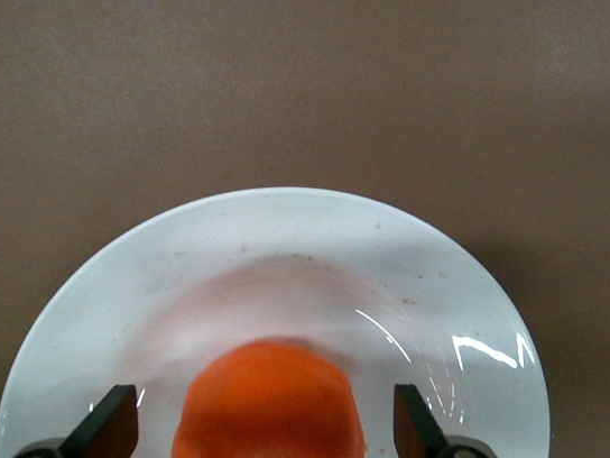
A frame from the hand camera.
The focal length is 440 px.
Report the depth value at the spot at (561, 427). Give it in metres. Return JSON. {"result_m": 0.227}
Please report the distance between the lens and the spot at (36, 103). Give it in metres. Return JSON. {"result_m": 0.179}
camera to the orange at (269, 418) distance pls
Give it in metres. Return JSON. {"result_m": 0.156}
